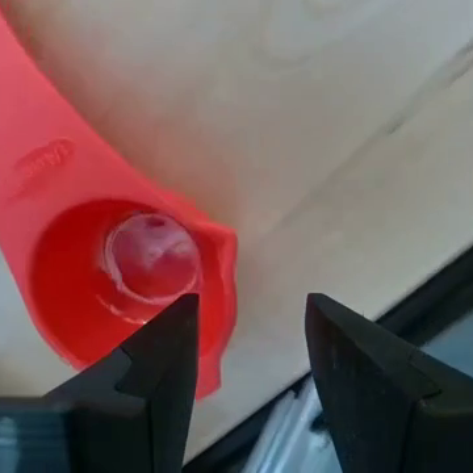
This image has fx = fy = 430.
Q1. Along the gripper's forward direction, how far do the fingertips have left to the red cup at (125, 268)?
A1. around 0.038m

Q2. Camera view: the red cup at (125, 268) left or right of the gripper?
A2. left

